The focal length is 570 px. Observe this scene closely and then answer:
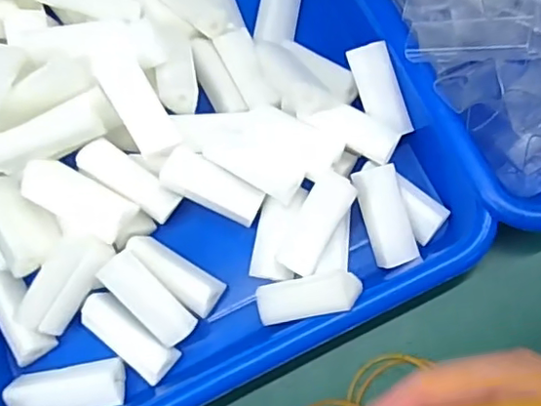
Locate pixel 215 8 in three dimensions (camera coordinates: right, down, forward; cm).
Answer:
(-2.4, -9.6, 29.9)

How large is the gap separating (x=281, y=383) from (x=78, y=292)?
98 mm

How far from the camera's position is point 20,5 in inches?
12.32

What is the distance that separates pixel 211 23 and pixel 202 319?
0.470 feet

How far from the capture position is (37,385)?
271 mm

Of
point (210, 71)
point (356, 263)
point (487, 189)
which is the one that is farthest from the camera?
point (210, 71)

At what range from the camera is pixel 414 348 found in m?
0.256

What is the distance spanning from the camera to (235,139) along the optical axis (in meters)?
0.272

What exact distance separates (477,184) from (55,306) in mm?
194

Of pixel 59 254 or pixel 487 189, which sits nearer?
pixel 487 189

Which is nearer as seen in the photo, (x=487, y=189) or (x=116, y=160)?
(x=487, y=189)

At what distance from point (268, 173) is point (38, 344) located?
0.126m

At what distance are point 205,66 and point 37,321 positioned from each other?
13.9 centimetres

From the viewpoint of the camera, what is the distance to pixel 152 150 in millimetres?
271

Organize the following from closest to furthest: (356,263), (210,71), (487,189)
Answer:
(487,189) → (356,263) → (210,71)

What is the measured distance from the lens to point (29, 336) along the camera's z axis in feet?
0.906

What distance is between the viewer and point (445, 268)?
24.3 centimetres

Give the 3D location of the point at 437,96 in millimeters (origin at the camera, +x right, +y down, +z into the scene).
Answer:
(77, -49, 253)

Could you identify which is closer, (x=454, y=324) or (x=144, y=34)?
(x=454, y=324)

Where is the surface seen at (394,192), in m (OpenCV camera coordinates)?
(0.057, -0.005, 0.254)

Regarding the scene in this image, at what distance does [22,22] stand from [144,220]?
109 mm

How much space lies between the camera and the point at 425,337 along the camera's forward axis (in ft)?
0.837

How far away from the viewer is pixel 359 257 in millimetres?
267
